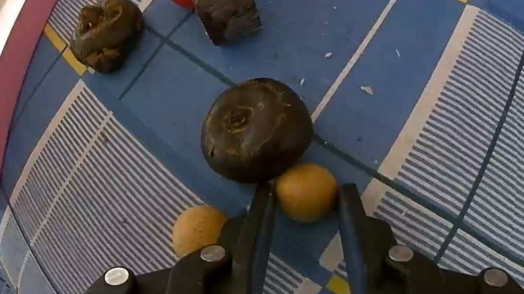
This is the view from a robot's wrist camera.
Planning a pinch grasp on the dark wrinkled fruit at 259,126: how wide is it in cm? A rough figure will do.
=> 4 centimeters
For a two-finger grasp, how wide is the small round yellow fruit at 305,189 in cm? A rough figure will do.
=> 2 centimeters
